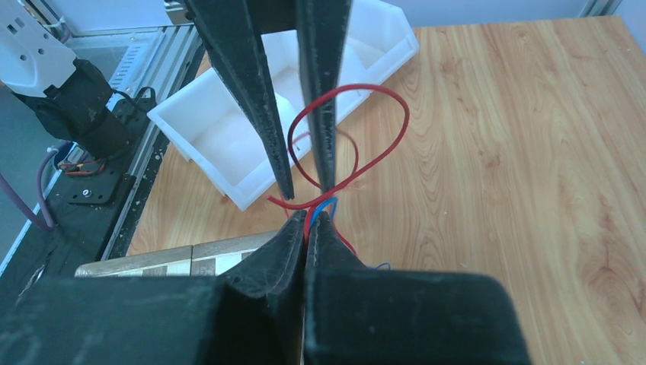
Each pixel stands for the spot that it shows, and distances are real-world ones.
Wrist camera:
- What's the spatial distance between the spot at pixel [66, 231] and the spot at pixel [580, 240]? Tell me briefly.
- It comes to 62.8 centimetres.
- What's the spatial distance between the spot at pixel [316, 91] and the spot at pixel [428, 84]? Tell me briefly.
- It comes to 43.7 centimetres.
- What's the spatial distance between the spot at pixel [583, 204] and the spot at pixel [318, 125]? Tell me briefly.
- It comes to 39.9 centimetres.
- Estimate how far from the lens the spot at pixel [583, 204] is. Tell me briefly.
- About 37.2 centimetres from the camera.
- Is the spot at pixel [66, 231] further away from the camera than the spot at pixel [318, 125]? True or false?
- true
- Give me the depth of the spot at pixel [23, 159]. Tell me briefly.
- It's roughly 51.4 centimetres from the lens.
